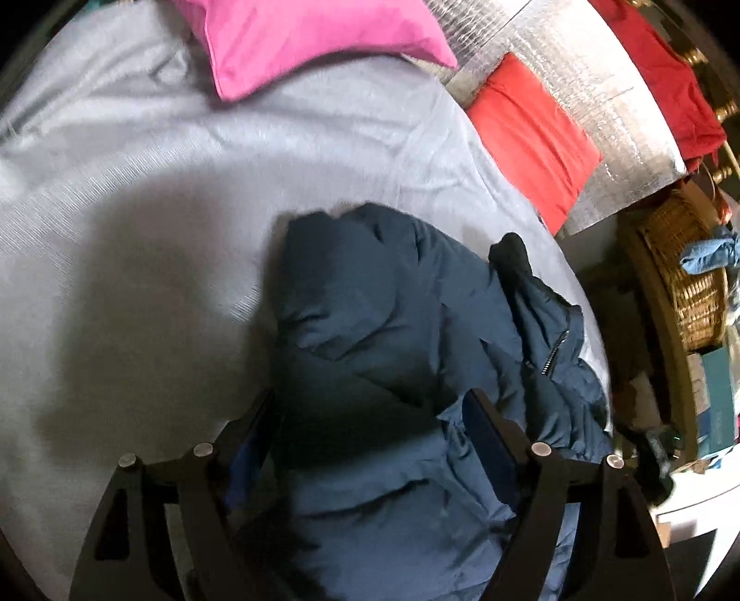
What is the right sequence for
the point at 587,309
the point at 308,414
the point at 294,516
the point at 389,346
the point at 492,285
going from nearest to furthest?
the point at 294,516 < the point at 308,414 < the point at 389,346 < the point at 492,285 < the point at 587,309

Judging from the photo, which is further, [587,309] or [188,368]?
[587,309]

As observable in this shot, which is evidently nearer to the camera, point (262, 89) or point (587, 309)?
point (262, 89)

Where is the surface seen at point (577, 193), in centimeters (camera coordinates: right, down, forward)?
(50.9, -30.3, 51.0)

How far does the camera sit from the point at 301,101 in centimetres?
21.2

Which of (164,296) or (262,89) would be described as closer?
(164,296)

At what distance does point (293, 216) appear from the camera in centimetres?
16.2

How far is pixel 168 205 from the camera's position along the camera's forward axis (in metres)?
0.116

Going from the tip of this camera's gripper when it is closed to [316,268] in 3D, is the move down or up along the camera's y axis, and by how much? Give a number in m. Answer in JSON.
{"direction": "up", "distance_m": 0.056}

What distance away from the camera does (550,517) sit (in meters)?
0.042

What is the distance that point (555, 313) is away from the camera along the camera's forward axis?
198mm

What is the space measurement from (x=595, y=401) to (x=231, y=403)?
1.282 feet

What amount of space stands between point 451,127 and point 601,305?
0.992m

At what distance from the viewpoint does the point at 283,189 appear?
16.4 cm

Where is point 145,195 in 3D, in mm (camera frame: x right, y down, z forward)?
(-124, -67, 108)

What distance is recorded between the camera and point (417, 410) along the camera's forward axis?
0.356 feet

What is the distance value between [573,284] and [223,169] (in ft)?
2.023

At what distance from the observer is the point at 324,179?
0.620 ft

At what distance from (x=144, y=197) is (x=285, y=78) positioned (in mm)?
204

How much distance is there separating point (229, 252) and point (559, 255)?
582 millimetres

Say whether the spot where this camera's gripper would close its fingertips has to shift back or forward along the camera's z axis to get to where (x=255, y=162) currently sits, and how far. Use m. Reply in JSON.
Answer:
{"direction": "forward", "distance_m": 0.028}

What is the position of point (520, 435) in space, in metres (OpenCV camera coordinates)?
(0.048, 0.038, 0.076)

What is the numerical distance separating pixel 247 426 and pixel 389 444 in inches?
1.97

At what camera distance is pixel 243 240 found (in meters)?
0.138

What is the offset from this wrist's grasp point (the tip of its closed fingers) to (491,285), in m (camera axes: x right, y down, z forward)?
(0.094, -0.058, 0.075)

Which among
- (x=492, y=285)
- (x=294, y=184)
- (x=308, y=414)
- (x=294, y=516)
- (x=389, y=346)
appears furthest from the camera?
(x=492, y=285)

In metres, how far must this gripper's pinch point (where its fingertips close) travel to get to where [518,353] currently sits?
0.136
